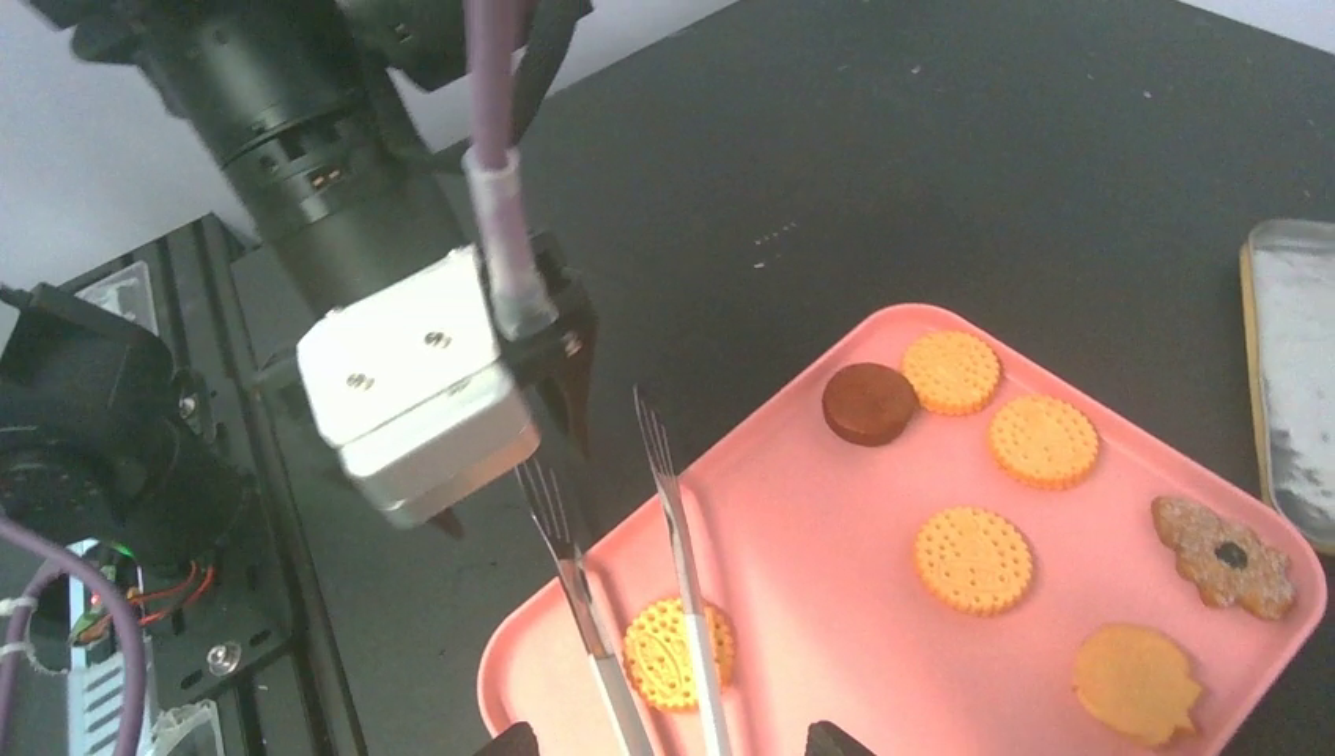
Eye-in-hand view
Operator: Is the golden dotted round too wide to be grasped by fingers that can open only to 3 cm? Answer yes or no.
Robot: Yes.
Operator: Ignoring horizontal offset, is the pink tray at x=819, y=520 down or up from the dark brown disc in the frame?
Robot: down
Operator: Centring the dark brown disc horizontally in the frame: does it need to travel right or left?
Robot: left
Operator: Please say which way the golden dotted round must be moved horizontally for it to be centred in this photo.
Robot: left
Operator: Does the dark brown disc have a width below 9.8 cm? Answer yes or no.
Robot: Yes.
